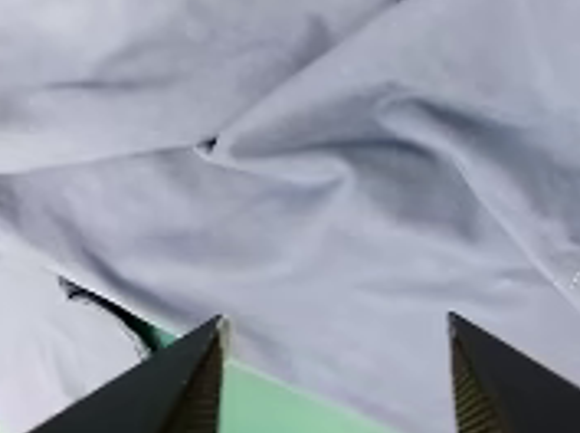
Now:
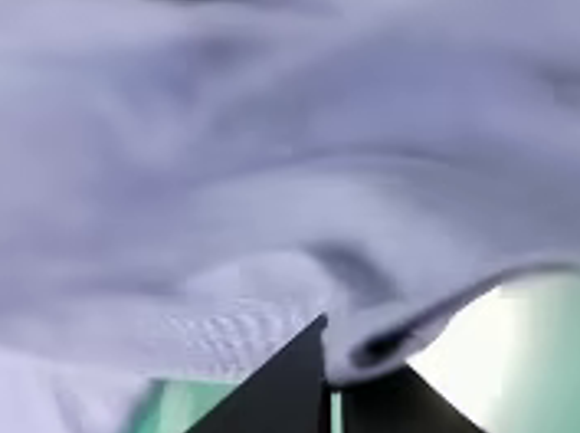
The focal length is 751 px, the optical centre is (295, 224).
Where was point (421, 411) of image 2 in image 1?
on the gripper
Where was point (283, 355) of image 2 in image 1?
on the gripper
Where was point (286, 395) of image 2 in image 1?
on the gripper
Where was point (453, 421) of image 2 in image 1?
on the gripper
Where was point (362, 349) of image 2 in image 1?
on the gripper
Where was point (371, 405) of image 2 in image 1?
on the gripper
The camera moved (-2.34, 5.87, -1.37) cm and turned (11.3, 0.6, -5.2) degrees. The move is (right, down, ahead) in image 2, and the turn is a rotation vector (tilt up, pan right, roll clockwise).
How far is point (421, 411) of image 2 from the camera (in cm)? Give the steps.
Match in image 1: it moves with the camera, so can't triangulate
Estimated depth ≈ 11.6 cm
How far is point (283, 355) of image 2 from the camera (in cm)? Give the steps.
Match in image 1: it moves with the camera, so can't triangulate
Estimated depth ≈ 14.1 cm
